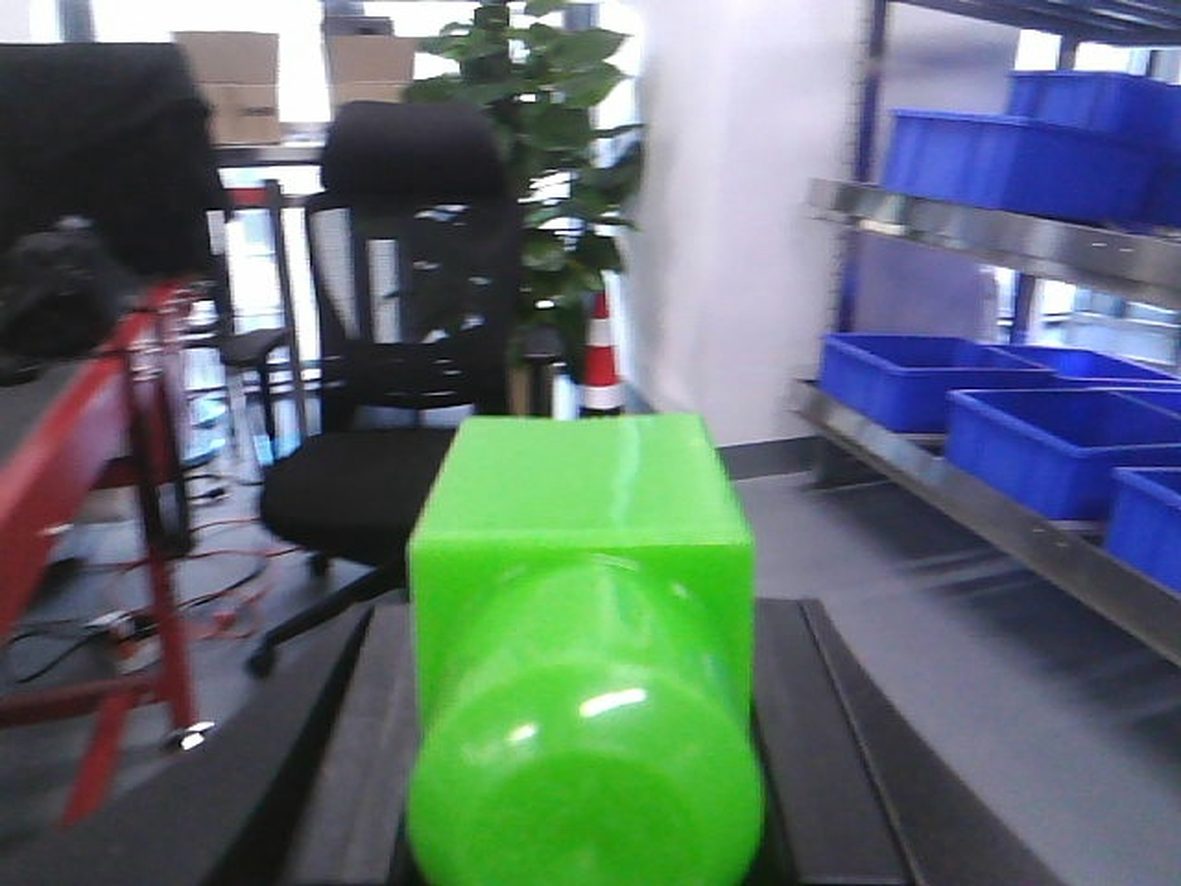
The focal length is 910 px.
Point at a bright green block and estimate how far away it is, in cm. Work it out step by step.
Pixel: (582, 552)
Edges: (416, 649), (751, 649)
Size in the image = 751 − 416 = 335 px
Actual size ≈ 3.2 cm
Depth = focal length × actual size / size in the image = 910 × 3.2 / 335 = 8.7 cm
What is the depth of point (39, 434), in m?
0.99
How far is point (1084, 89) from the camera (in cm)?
200.6
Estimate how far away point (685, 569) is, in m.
0.09
